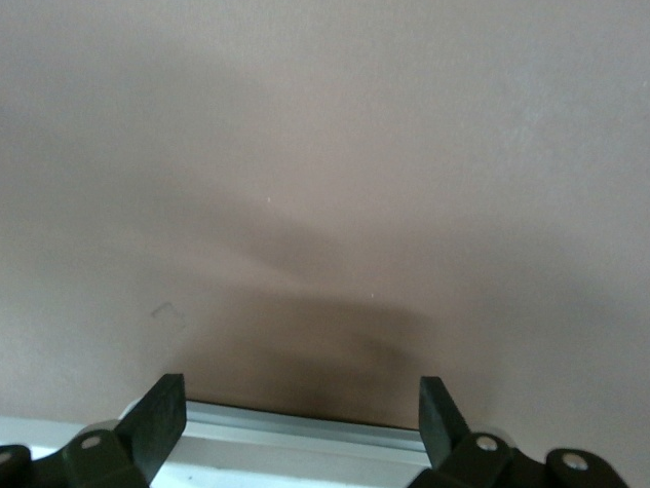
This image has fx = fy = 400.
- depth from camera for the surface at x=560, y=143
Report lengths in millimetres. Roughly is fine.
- About 238 millimetres
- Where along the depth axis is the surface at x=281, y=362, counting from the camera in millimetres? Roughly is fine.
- About 304 millimetres
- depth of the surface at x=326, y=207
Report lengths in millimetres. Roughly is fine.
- About 262 millimetres
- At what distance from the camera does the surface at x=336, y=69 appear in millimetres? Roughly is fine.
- About 234 millimetres
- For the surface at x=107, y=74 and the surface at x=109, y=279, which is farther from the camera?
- The surface at x=109, y=279
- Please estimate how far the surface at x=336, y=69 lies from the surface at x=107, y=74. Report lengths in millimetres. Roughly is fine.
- About 141 millimetres
